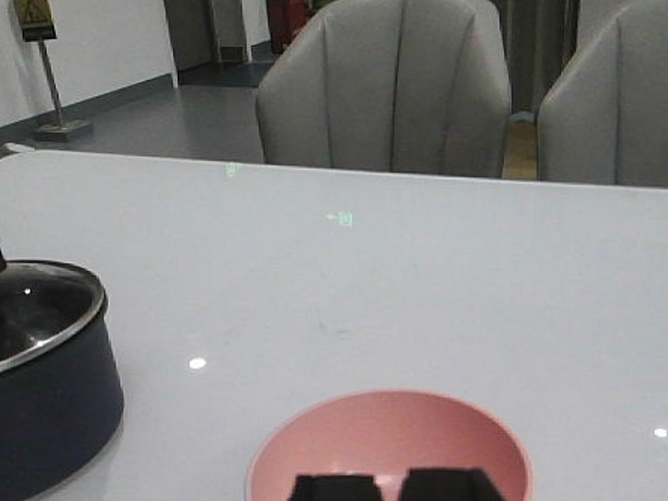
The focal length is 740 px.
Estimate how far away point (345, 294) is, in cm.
64.6
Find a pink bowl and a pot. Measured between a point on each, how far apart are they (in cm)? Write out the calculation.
Pink bowl: at (379, 434), depth ≈ 41.1 cm
Pot: at (8, 384), depth ≈ 38.4 cm
Offset across the image ≈ 19.4 cm
Depth offset = 41.1 − 38.4 = 2.7 cm
Straight-line distance = √(offset across the image² + depth offset²) = √(19.4² + 2.7²) = 19.6 cm
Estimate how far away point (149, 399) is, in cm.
51.3
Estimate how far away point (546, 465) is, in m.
0.434
